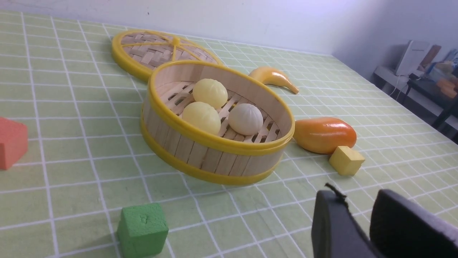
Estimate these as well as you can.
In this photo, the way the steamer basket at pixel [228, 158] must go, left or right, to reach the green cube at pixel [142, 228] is left.
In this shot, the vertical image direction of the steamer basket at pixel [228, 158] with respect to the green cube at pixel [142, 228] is up.
